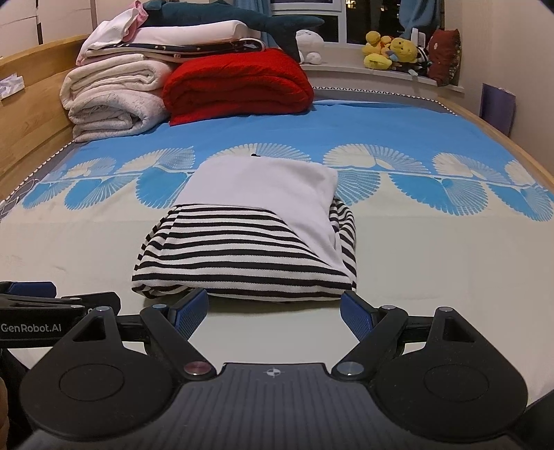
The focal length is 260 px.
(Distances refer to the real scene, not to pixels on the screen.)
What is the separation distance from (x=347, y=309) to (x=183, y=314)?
75mm

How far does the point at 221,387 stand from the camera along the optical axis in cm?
5.0

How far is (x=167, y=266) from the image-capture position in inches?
11.06

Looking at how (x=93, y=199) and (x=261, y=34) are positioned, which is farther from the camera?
(x=261, y=34)

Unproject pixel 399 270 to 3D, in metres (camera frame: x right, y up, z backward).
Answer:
(0.169, -0.050, -0.323)

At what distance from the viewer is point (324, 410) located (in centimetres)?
4.4

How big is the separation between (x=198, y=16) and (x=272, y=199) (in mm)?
1011

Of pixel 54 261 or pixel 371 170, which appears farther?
pixel 371 170

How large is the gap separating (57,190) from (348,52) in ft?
6.730

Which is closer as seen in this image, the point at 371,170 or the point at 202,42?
the point at 371,170

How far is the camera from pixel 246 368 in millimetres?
58

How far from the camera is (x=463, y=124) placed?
2.727ft

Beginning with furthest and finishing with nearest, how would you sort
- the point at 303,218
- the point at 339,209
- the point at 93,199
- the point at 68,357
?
the point at 93,199, the point at 339,209, the point at 303,218, the point at 68,357

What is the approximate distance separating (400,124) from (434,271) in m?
0.691

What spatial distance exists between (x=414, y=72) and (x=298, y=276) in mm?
1468

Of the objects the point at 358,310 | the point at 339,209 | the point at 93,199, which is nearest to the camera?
the point at 358,310

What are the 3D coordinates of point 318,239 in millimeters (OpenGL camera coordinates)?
(52, -7, -313)

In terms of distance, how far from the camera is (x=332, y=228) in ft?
1.081

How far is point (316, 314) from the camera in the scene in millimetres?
285

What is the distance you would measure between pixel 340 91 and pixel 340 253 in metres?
1.142

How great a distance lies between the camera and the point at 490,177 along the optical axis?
51.7 cm

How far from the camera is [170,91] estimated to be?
0.805 meters

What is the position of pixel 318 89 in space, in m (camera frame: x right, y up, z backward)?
(0.224, 0.750, -1.196)
